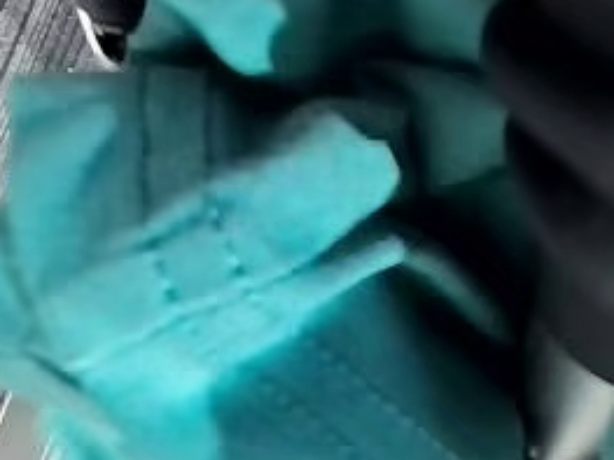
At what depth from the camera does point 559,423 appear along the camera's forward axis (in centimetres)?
8.8

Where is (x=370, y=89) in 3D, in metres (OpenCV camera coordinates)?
(0.007, -0.016, 0.085)

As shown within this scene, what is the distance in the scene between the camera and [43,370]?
0.289ft

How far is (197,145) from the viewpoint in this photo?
8.6cm

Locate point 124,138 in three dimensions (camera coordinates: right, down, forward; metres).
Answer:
(-0.021, -0.010, 0.090)

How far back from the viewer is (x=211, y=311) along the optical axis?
9.0cm

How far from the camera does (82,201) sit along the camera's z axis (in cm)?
9.1

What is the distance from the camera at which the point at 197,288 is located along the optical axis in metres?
0.089

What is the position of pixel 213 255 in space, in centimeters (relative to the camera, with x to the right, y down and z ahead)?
(-1.1, 0.3, 8.7)

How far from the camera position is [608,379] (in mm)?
82

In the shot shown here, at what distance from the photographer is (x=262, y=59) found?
0.083 metres

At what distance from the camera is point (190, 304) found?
9.0 centimetres
